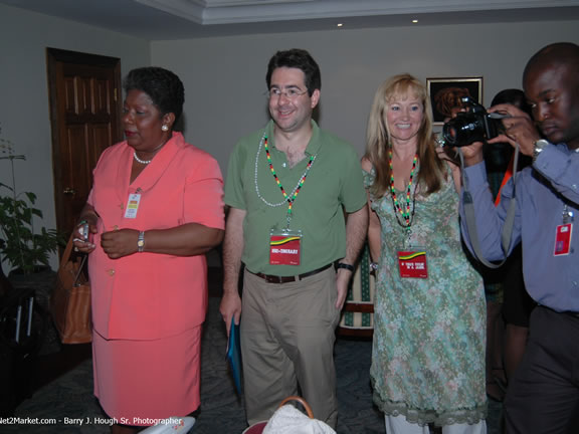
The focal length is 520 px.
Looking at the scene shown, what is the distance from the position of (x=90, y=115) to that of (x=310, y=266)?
474 cm

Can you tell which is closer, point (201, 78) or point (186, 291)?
point (186, 291)

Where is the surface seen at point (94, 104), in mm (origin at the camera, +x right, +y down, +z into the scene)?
(-2288, -1319, 6148)

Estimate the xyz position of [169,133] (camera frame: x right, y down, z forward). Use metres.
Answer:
(-0.50, -0.35, 2.17)

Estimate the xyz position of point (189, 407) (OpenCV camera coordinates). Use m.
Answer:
(-0.41, 0.78, 2.15)

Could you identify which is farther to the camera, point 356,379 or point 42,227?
point 42,227

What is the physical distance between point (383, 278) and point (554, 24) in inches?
227

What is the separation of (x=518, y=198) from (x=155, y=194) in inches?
52.7

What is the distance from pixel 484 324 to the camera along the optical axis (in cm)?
217

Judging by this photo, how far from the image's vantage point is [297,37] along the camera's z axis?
280 inches

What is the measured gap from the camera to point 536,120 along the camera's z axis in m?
1.60

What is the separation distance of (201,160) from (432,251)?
3.34ft

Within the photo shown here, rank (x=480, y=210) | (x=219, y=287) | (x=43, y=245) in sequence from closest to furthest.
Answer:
(x=480, y=210), (x=43, y=245), (x=219, y=287)

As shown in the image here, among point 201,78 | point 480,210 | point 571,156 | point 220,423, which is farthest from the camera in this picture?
point 201,78

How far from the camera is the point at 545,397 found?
1651 millimetres

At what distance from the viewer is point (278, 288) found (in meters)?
2.19

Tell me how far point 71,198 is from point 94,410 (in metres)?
3.18

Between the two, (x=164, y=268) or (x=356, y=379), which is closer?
(x=164, y=268)

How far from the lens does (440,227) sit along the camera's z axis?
216 cm

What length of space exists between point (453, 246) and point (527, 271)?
1.41 feet

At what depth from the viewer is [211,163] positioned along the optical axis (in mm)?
2134

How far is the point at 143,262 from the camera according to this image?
2.01 m

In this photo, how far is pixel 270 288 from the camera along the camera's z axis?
220 cm
